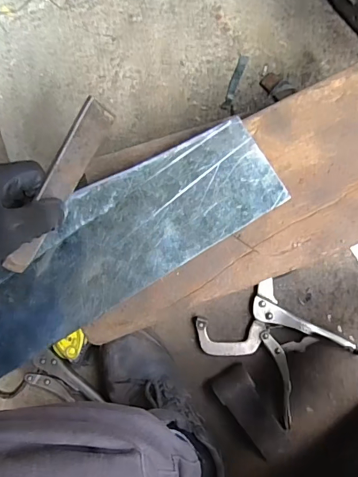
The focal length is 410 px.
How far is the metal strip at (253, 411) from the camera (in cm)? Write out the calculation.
Opposite edges: (222, 370), (279, 457)
Actual size ≈ 15.8 cm
Size in the image = √((279 − 222)² + (457 − 370)²) = 104 px
Depth = focal length × actual size / size in the image = 410 × 15.8 / 104 = 62.3 cm
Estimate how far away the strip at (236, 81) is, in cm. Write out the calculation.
Opposite edges: (242, 55), (226, 111)
Actual size ≈ 9.8 cm
Size in the image = √((242 − 226)² + (111 − 55)²) = 58 px
Depth = focal length × actual size / size in the image = 410 × 9.8 / 58 = 69.3 cm
